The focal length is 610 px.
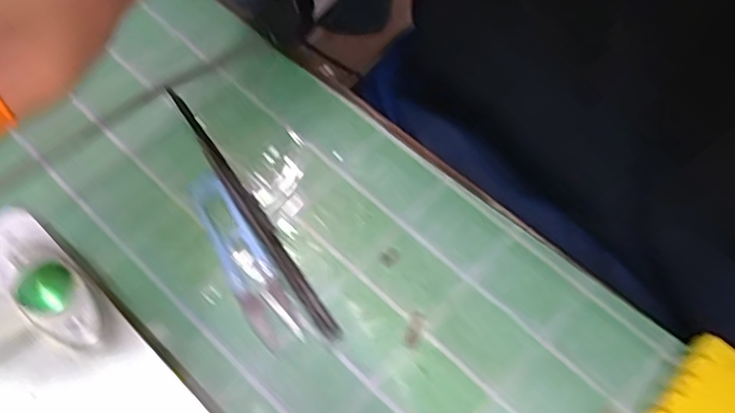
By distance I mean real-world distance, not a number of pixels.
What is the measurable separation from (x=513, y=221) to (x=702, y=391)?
0.405 feet

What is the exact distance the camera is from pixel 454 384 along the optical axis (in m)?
0.313

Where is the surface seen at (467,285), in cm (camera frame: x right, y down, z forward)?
(5.4, 4.2, 33.0)

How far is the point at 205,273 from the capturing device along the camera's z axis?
0.327 metres

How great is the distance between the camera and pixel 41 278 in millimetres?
266

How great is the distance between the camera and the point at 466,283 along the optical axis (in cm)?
33.1

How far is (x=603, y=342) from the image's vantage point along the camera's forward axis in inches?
12.66

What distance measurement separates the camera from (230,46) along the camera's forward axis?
397mm

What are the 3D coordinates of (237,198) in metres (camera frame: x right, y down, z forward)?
(-0.072, -0.005, 0.338)

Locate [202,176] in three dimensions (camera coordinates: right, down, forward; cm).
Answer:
(-9.4, -1.7, 34.7)

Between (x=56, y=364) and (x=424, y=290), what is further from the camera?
(x=424, y=290)

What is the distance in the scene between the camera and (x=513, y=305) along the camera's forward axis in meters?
0.328

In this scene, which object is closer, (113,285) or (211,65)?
(113,285)

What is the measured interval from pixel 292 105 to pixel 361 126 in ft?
0.155

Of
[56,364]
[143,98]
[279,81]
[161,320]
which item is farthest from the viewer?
[279,81]

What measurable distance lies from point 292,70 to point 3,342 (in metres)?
0.224

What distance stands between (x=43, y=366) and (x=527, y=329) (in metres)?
0.238

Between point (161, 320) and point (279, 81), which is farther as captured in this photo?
point (279, 81)

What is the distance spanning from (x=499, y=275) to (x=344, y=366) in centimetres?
9.8

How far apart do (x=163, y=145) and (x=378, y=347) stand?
17.3 centimetres

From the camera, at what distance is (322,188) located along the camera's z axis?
1.153 feet

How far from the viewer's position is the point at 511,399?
0.305 meters

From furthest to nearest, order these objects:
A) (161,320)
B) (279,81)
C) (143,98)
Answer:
(279,81) > (143,98) > (161,320)
